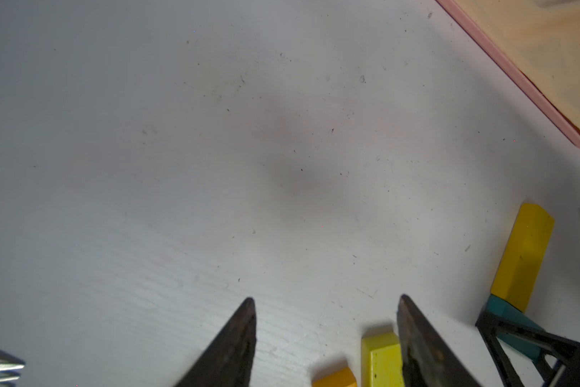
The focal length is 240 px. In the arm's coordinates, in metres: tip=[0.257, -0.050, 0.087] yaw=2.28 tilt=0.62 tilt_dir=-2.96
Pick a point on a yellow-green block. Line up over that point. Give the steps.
Yellow-green block: pixel (530, 236)
Where the gripper would land: (287, 254)
Error right in the picture ≈ 0.222 m
Error up in the picture ≈ -0.001 m
Picture right, in the arm's axes = (cos(yaw), sin(yaw)) = (cos(2.28), sin(2.28)) = (-0.651, 0.759)
Picture up, in the arm's axes = (-sin(yaw), cos(yaw)) = (-0.759, -0.651)
Move = error right × picture right + error up × picture up = 0.222 × (-0.651, 0.759) + (-0.001) × (-0.759, -0.651) = (-0.144, 0.169) m
Target = tip + move = (0.257, -0.050) + (-0.144, 0.169) = (0.113, 0.119) m
Length of the move = √((-0.144)² + 0.169²) = 0.222 m
Lined up before the move (within 0.02 m)? 0.222 ≥ 0.02, so no
